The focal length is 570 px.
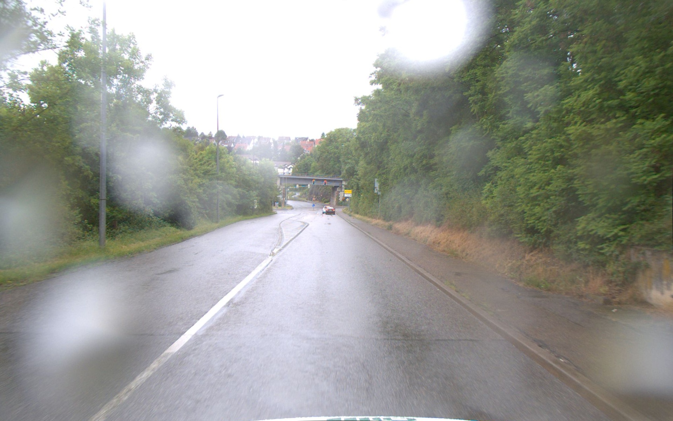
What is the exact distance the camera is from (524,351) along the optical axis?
619 centimetres

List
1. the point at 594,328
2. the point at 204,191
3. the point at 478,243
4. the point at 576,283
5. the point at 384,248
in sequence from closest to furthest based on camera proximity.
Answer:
the point at 594,328
the point at 576,283
the point at 478,243
the point at 384,248
the point at 204,191

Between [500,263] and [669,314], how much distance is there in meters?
7.06

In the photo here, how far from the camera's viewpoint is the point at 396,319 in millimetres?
7890

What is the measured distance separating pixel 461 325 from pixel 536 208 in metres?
6.21

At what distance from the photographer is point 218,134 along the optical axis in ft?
152

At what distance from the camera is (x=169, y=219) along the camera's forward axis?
34.9 meters

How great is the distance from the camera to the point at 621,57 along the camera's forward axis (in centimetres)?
1137

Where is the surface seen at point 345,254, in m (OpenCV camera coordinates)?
(0.12, 1.43, 17.92)

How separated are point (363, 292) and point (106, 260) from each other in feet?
27.5

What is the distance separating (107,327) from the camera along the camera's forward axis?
7129mm

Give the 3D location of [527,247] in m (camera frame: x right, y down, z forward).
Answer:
(4.75, 0.97, 14.52)

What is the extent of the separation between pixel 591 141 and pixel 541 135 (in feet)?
8.71

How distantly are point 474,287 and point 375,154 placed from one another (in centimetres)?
3995

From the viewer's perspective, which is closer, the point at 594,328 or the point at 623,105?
the point at 594,328

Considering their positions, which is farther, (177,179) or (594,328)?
(177,179)

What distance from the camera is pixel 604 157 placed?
10.4 metres

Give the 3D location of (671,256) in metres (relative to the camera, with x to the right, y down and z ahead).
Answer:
(4.96, 0.71, 8.53)

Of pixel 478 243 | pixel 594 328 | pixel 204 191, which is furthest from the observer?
pixel 204 191

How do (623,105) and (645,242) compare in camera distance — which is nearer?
(645,242)

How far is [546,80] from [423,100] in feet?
41.7

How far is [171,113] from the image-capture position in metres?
25.6

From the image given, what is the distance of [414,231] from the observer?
99.7ft
